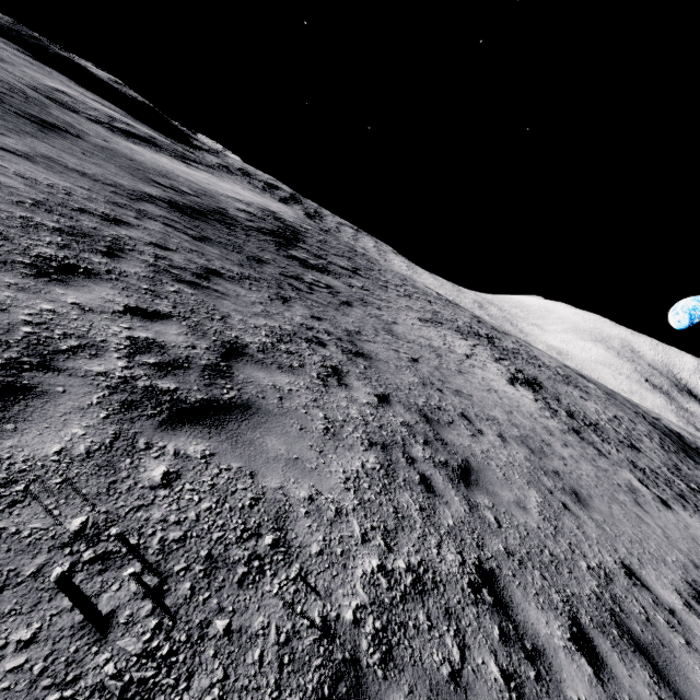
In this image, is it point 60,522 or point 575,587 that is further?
point 575,587

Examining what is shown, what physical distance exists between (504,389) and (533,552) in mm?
12994

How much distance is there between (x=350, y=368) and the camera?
24.0 ft

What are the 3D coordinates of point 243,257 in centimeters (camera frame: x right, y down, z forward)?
(-371, -322, 1219)

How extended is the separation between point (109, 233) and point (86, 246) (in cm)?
145

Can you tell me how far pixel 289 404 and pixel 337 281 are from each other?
48.7ft

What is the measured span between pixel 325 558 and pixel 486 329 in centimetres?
3751

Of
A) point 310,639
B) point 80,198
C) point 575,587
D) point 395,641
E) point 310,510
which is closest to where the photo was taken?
point 310,639

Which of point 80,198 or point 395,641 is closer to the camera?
point 395,641

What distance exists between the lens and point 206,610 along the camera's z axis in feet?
5.79

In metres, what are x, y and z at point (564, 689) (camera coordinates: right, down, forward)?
(1.62, 2.56, 2.64)

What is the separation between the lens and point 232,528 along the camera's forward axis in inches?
89.4

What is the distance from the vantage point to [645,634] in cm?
412

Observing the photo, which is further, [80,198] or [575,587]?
[80,198]

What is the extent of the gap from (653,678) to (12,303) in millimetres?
6949

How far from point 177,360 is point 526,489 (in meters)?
6.28

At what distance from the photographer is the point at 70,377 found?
266 cm

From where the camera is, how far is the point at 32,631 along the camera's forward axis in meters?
1.36

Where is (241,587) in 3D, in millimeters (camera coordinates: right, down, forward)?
(-611, 1336, 1966)

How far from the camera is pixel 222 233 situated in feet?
45.3

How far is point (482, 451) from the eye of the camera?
23.5 feet

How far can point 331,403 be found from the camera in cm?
509

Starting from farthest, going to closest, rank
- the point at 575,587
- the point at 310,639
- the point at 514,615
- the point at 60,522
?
the point at 575,587 > the point at 514,615 > the point at 310,639 > the point at 60,522
